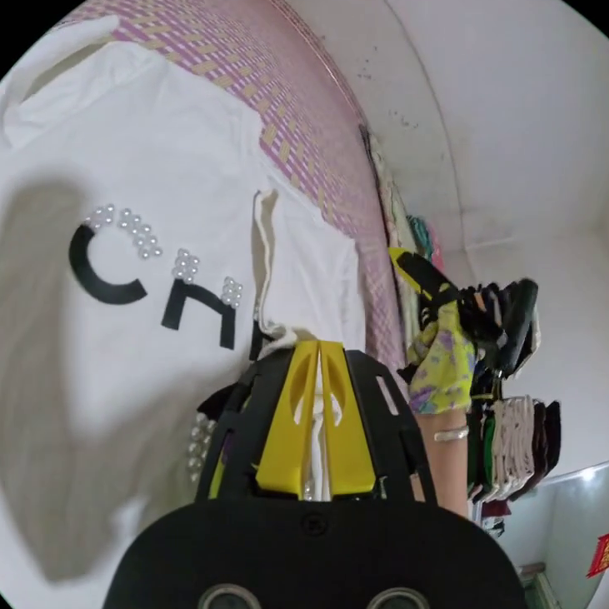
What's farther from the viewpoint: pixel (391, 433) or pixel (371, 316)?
Pixel (371, 316)
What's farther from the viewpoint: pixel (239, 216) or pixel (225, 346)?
Pixel (239, 216)
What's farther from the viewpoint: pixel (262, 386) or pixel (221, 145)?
Pixel (221, 145)
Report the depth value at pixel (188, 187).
~17.6 cm
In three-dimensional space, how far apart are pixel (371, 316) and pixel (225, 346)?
~39.7 cm
